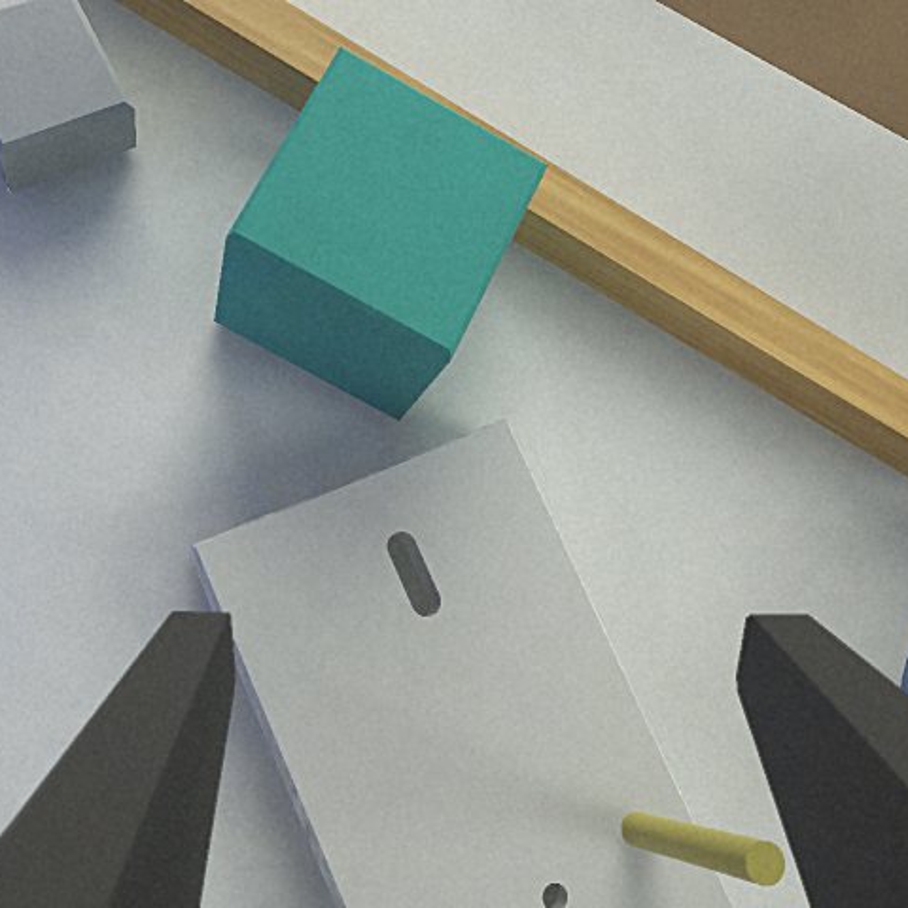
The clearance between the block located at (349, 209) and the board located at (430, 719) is 0.7 cm.
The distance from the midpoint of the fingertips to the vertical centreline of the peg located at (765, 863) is 4.6 cm.
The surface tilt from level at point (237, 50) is 90 degrees.
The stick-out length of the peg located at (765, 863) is 3.6 cm.
